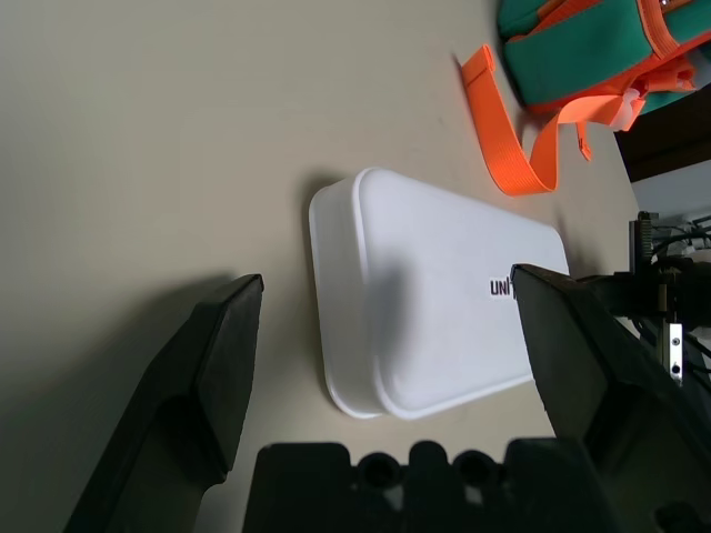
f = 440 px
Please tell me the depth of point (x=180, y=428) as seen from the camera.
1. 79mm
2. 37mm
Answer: 1
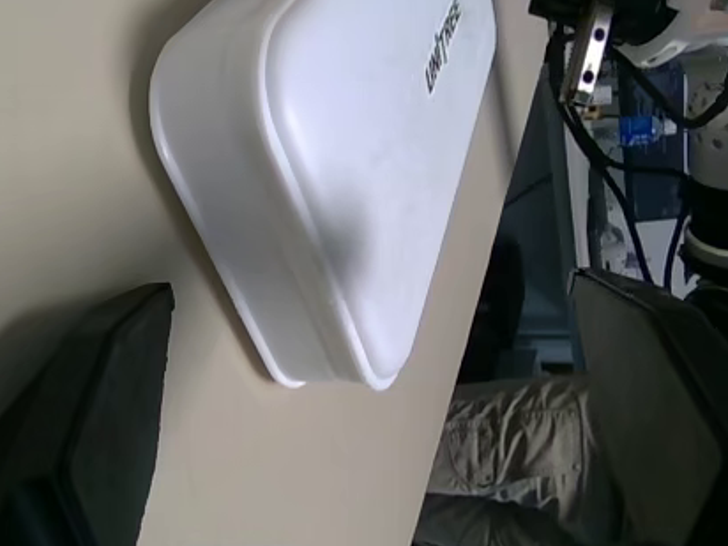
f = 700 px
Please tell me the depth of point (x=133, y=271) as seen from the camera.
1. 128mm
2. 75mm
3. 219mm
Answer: 1
